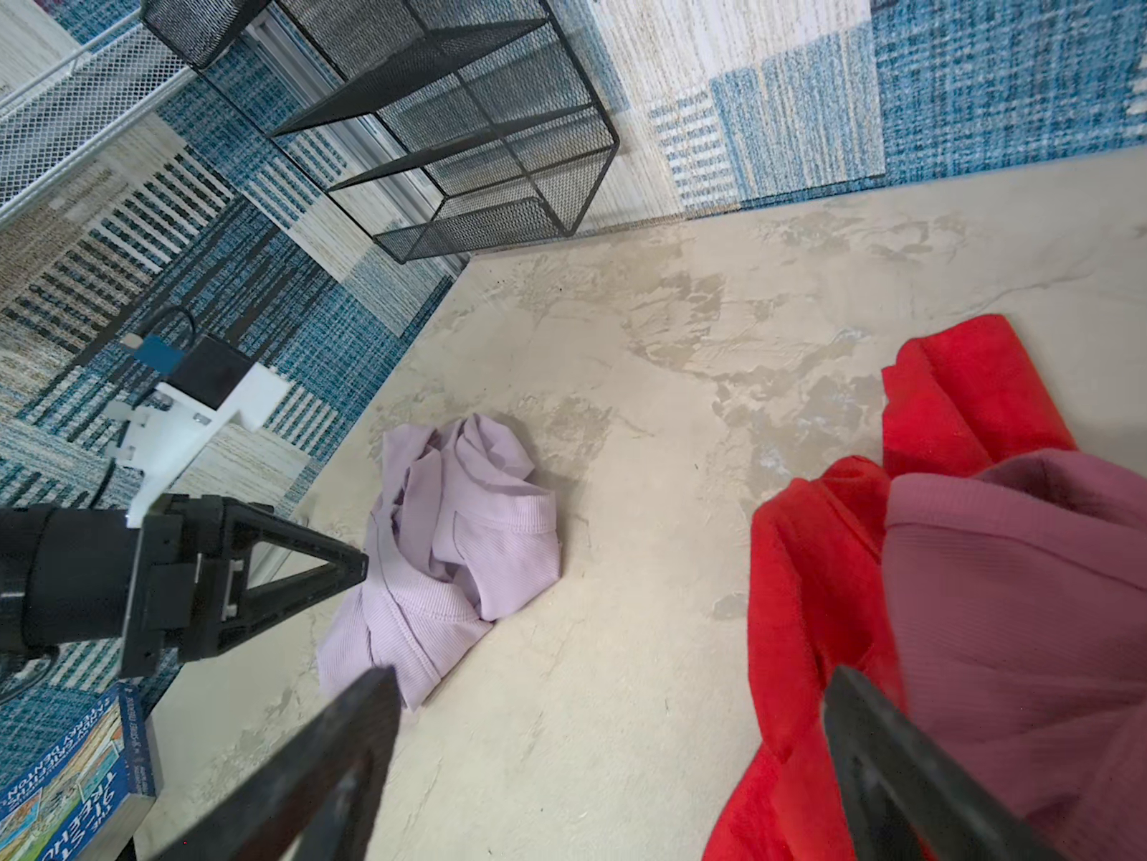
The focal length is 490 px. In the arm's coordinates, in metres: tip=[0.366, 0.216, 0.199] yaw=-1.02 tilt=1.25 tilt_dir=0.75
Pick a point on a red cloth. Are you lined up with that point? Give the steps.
Red cloth: at (809, 595)
Spot straight below the gripper: (770, 782)
Gap right in the image ≈ 0.032 m
Gap up in the image ≈ 0.047 m
Image right, in the arm's axes = (cos(yaw), sin(yaw)) = (cos(-1.02), sin(-1.02)) = (0.523, -0.852)
Image up, in the arm's axes = (-sin(yaw), cos(yaw)) = (0.852, 0.523)
Move = gap right · image right + gap up · image up = 0.032 · (0.523, -0.852) + 0.047 · (0.852, 0.523) = (0.057, -0.003) m
New position = tip + move = (0.366, 0.216) + (0.057, -0.003) = (0.423, 0.213) m
Length of the move = √(0.057² + (-0.003)²) = 0.057 m
Lined up (within 0.02 m)? 0.057 ≥ 0.02, so no
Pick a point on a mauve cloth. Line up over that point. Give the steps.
Mauve cloth: at (1084, 633)
Spot straight below the gripper: (770, 782)
Gap right in the image ≈ 0.096 m
Gap up in the image ≈ 0.019 m
Image right, in the arm's axes = (cos(yaw), sin(yaw)) = (cos(-1.02), sin(-1.02)) = (0.523, -0.852)
Image up, in the arm's axes = (-sin(yaw), cos(yaw)) = (0.852, 0.523)
Move = gap right · image right + gap up · image up = 0.096 · (0.523, -0.852) + 0.019 · (0.852, 0.523) = (0.066, -0.072) m
New position = tip + move = (0.366, 0.216) + (0.066, -0.072) = (0.432, 0.144) m
Length of the move = √(0.066² + (-0.072)²) = 0.098 m
Lined up to begin with (within 0.02 m)? 0.098 ≥ 0.02, so no
